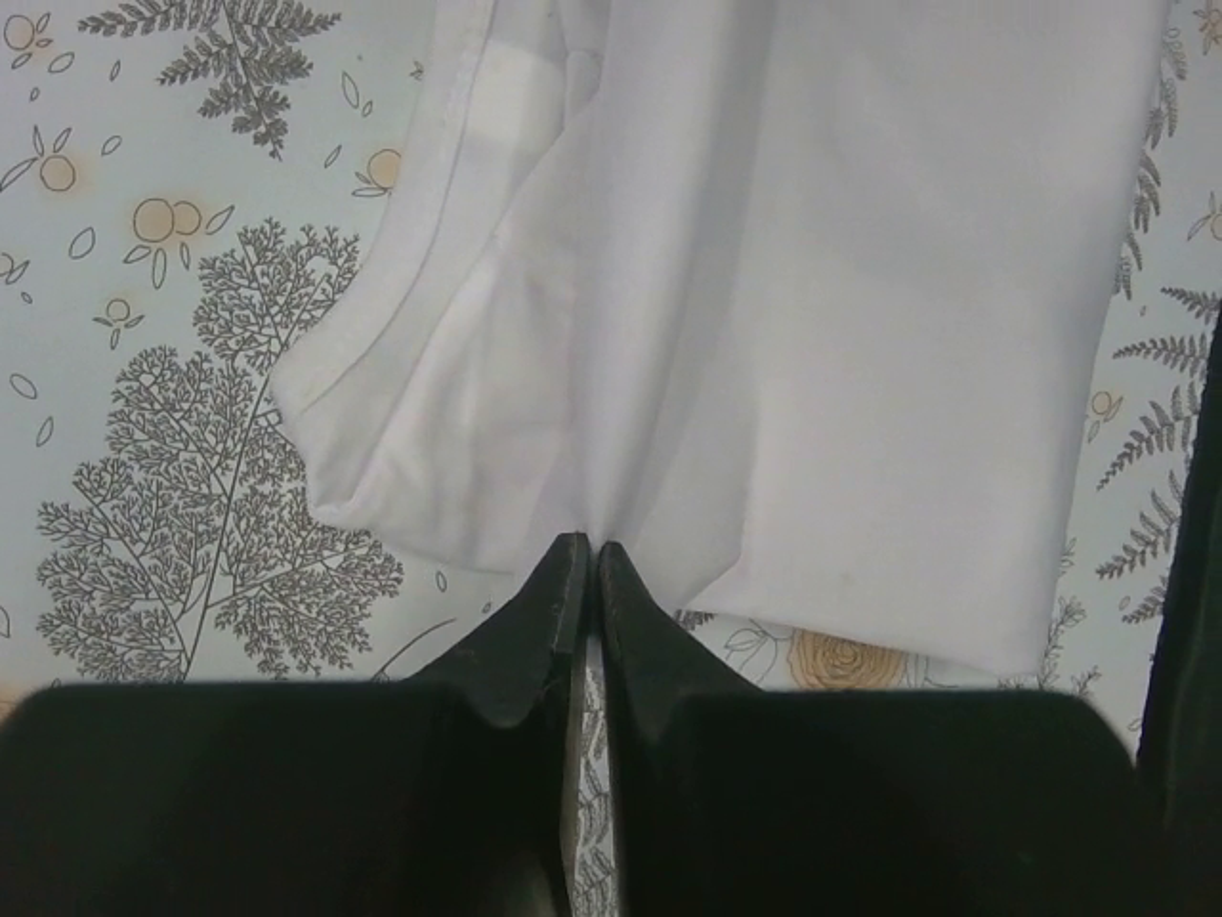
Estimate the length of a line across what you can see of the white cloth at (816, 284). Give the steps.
Physical size: about 19.7 cm
Opposite edges: (391, 201), (1096, 339)
Apparent size = sqrt((1096 - 391)^2 + (339 - 201)^2) = 718 px
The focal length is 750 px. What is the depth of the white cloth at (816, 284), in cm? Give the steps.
Distance from the camera = focal length * physical size / apparent size = 750 * 19.7 / 718 = 20.6 cm
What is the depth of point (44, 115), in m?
0.182
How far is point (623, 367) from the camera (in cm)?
15.7
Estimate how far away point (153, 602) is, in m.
0.193
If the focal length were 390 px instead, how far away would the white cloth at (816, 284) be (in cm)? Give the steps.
Distance from the camera = focal length * physical size / apparent size = 390 * 19.7 / 718 = 10.7 cm
